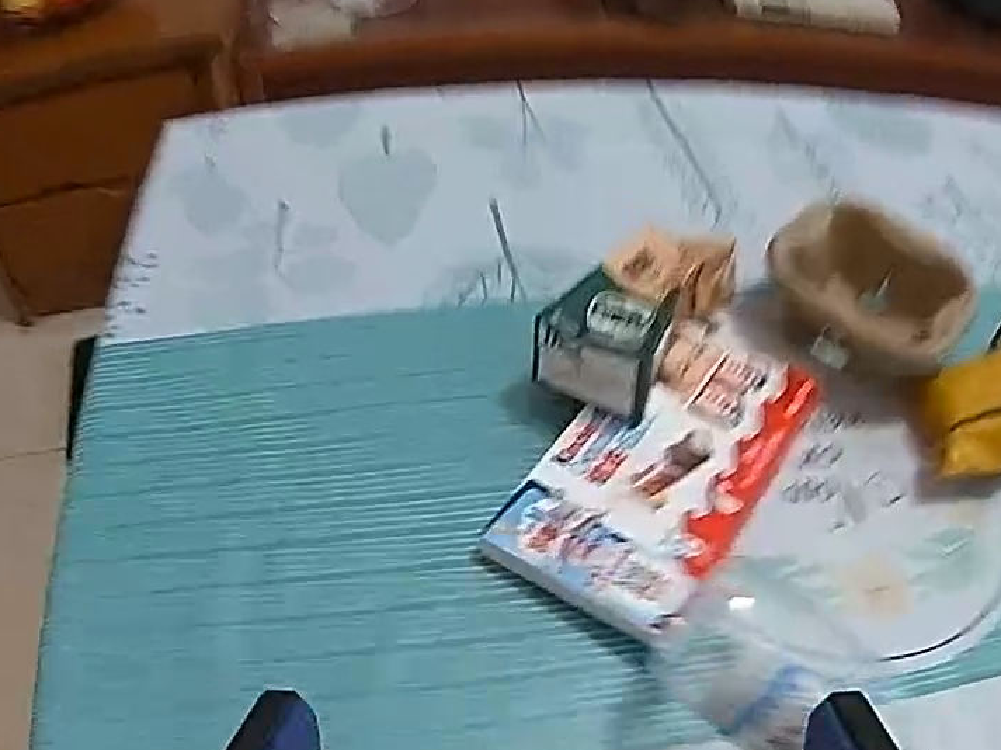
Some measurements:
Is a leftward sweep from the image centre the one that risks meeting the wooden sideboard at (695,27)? no
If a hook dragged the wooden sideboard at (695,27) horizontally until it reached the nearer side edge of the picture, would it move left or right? right
